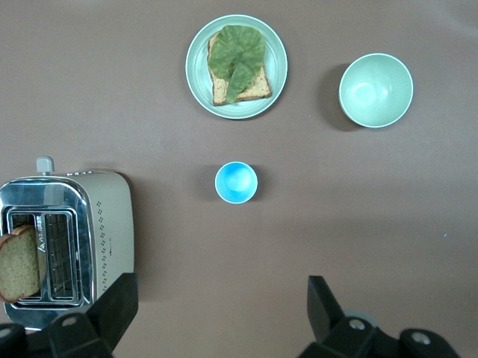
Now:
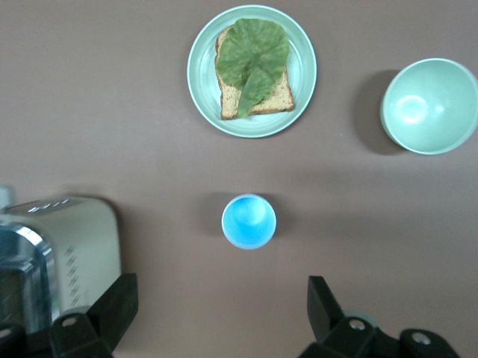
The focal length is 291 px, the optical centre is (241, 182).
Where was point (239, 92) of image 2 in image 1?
[227, 83]
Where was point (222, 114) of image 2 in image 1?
[214, 101]
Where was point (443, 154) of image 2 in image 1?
[390, 129]
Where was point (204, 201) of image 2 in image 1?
[201, 172]
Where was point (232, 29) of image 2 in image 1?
[220, 33]
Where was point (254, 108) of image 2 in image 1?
[239, 95]
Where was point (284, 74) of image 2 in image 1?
[262, 68]
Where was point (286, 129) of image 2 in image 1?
[265, 112]
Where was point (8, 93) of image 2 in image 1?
[41, 89]
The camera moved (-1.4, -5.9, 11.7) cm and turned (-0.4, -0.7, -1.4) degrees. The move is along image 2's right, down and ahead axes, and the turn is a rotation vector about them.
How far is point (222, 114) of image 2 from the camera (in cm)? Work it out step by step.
Match in image 1: (214, 101)
Lens distortion: small
Without the rotation = (214, 101) rotated by (0.4, 0.7, 1.4) degrees = (220, 98)
Disparity in y = 98 - 114 = -16 px
Pixels from centre = 98 - 182 = -84 px
Depth = (focal length * move down - pixels from centre * move ahead) / disparity = (291 * (-5.9) - (-84) * 11.7) / (-16) = (-1716.9 - (-982.8)) / (-16) = -734.1 / (-16) = 45.9 cm
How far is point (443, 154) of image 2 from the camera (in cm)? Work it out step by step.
Match in image 1: (390, 129)
Lens distortion: small
Without the rotation = (390, 129) rotated by (0.4, 0.7, 1.4) degrees = (396, 130)
Disparity in x = 396 - 443 = -47 px
Pixels from centre = 396 - 241 = 155 px
Depth = (focal length * move right - pixels from centre * move ahead) / disparity = (291 * (-1.4) - 155 * 11.7) / (-47) = (-407.4 - 1813.5) / (-47) = -2220.9 / (-47) = 47.3 cm
